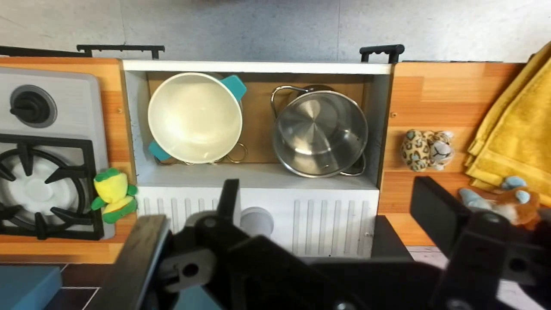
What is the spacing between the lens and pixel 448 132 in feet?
1.271

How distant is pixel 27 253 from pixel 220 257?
47.9cm

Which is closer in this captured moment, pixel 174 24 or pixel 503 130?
pixel 503 130

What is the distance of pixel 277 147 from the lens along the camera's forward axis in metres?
0.429

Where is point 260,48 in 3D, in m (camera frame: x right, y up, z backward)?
(-0.040, 0.305, -0.906)

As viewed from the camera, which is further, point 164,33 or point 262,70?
point 164,33

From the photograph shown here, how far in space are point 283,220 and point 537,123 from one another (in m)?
0.325

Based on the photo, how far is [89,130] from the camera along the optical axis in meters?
0.363

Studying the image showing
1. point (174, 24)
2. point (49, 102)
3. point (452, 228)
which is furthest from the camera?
point (174, 24)

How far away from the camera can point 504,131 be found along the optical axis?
14.89 inches

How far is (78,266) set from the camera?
441mm

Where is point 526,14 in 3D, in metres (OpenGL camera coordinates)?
(0.709, 0.396, -0.889)

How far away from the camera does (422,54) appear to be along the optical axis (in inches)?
36.06

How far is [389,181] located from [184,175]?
28.1 centimetres

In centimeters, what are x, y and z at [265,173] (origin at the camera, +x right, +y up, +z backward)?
(-1.4, -2.7, -46.7)

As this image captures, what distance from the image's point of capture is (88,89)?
0.347 meters

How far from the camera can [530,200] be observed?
370mm

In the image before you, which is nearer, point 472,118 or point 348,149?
point 472,118

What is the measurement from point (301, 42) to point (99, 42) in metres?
0.568

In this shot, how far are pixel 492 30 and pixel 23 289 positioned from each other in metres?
1.172

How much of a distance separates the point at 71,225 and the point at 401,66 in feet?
1.473

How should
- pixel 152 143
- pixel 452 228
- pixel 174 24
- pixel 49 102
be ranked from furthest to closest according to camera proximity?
pixel 174 24
pixel 152 143
pixel 49 102
pixel 452 228

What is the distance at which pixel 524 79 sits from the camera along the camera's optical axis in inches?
14.19
